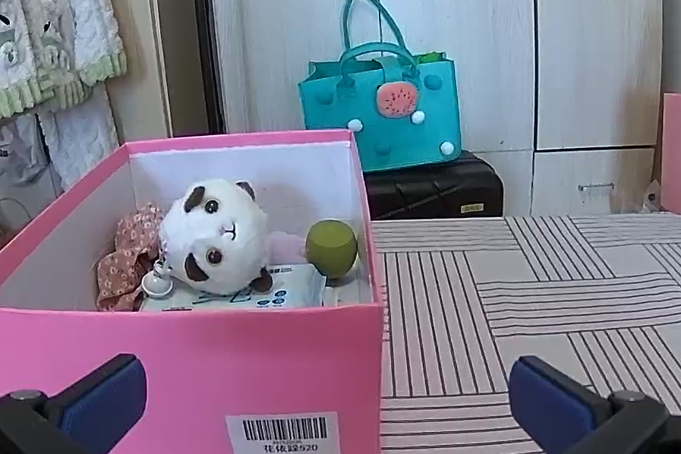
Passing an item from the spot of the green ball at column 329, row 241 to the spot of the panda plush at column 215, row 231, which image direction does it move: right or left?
left
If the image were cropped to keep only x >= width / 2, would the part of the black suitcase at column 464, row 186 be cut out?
no
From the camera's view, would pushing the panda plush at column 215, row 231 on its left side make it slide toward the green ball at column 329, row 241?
yes
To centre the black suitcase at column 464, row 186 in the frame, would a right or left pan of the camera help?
right
